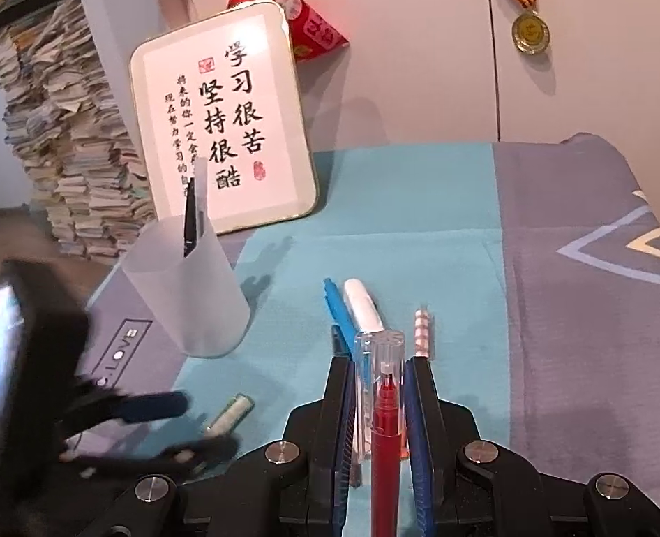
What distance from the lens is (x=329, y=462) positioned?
0.259 feet

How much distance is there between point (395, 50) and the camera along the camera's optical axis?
612mm

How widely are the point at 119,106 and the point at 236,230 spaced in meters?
0.603

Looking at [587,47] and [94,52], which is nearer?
[587,47]

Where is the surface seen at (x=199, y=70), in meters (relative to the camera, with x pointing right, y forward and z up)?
(-0.148, 0.420, 0.213)

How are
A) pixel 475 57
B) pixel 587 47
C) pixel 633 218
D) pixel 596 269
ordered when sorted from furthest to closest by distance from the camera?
pixel 475 57
pixel 587 47
pixel 633 218
pixel 596 269

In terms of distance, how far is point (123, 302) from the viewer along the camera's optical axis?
419mm

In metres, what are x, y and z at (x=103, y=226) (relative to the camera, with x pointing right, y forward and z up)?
(-0.802, 1.362, 0.141)

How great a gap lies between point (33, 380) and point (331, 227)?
1.087ft

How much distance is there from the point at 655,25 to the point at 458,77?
0.328 m

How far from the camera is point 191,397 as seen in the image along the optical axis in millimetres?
309

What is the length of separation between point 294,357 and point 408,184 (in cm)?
24.0

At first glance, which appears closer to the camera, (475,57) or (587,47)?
(587,47)

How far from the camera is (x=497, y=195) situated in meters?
0.404

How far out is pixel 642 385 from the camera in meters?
0.218

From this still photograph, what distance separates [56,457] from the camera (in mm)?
139

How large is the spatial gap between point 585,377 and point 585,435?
43 millimetres

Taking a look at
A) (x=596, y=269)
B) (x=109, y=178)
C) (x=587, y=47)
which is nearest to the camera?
(x=596, y=269)

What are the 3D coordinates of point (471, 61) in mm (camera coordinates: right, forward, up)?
(210, 577, 318)

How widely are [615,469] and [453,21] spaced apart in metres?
0.604

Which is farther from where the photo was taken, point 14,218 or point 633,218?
point 14,218

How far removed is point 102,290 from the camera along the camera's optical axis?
446 millimetres

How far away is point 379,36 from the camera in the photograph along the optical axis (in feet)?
1.982
